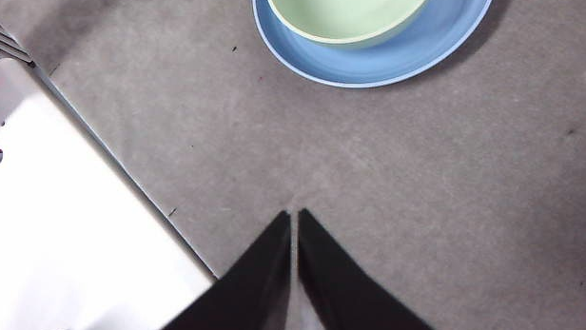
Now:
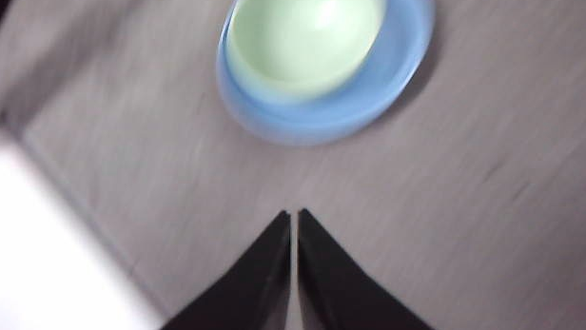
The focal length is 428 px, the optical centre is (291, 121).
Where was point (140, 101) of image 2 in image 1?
[172, 46]
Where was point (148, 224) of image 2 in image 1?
[183, 177]
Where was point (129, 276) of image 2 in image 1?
[165, 228]
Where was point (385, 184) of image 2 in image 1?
[441, 144]
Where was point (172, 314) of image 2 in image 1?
[209, 269]
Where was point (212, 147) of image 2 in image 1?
[249, 98]
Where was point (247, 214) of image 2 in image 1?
[287, 170]
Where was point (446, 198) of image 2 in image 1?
[512, 161]
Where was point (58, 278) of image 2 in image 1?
[93, 227]
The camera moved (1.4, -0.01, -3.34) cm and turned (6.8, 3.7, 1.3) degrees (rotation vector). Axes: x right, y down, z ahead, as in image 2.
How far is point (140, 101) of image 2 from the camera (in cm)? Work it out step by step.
Same point in image 1: (172, 46)
Lens distortion: small
Without the rotation = (172, 46) rotated by (-6.8, -3.7, -1.3) degrees = (142, 100)
Shift in x = 142 - 140 = 2 px, too small to triangulate
Depth by eye ≈ 45.8 cm
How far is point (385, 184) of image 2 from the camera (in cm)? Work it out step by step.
Same point in image 1: (441, 144)
Lens distortion: small
Without the rotation = (441, 144) rotated by (-6.8, -3.7, -1.3) degrees = (413, 191)
Shift in x = 413 - 385 = 28 px
Pixels from centre = 413 - 291 = 122 px
Depth = (focal length * move right - pixels from centre * move ahead) / shift = (428 * 1.4 - 122 * (-3.34)) / 28 = (599.2 - (-407.48)) / 28 = 1006.68 / 28 = 36.0 cm
